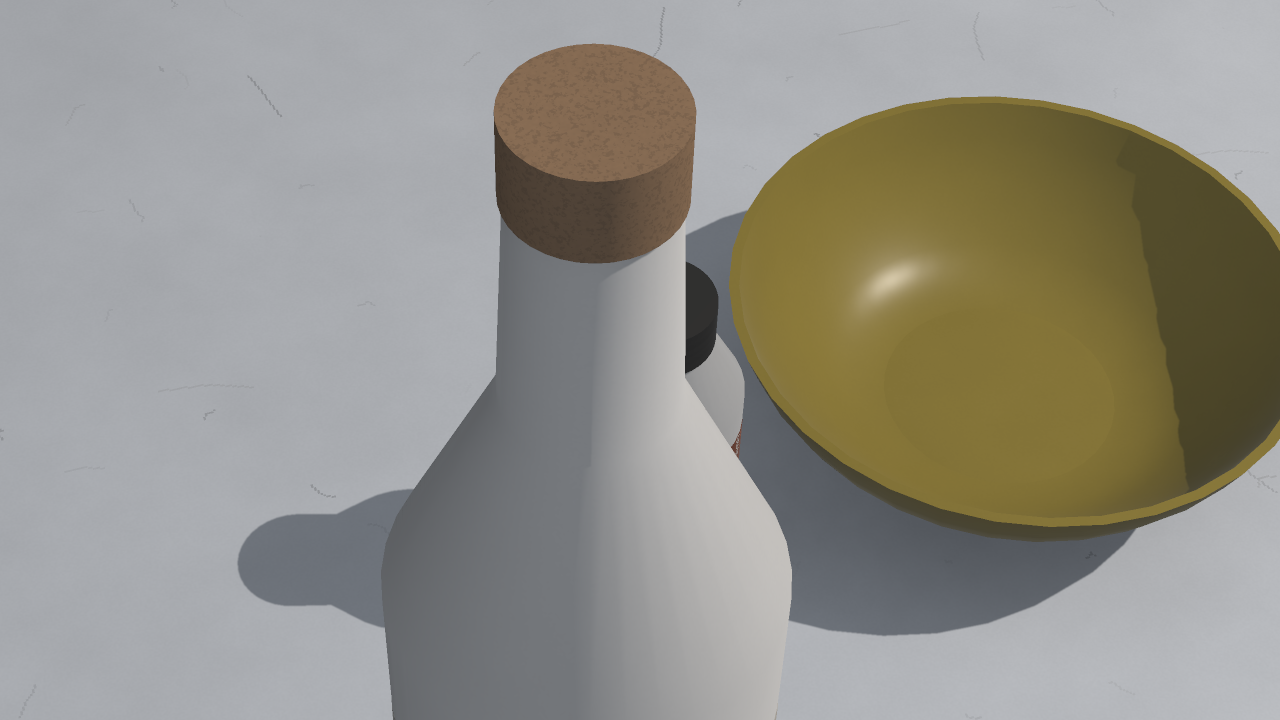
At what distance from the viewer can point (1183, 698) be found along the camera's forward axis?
0.637m

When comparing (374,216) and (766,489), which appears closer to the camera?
(766,489)

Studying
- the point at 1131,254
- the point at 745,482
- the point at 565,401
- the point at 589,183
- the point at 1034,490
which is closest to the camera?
the point at 589,183

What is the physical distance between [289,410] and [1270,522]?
0.954 feet

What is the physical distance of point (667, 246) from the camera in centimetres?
35.4

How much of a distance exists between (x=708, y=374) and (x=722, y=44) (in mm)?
247

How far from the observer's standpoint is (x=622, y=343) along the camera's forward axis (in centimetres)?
36.2

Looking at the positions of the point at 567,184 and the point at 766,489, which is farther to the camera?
the point at 766,489

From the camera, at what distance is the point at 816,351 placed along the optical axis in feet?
2.299

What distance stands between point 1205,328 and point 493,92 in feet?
0.824

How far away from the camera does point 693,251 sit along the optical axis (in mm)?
744

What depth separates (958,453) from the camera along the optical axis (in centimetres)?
68.7

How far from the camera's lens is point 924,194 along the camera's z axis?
2.397 ft

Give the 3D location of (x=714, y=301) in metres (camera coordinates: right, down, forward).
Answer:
(0.019, -0.015, 0.584)

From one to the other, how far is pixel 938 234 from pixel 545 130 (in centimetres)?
40.5

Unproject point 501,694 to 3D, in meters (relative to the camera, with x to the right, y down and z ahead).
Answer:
(-0.024, 0.058, 0.404)

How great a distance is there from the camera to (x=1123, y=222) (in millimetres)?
724
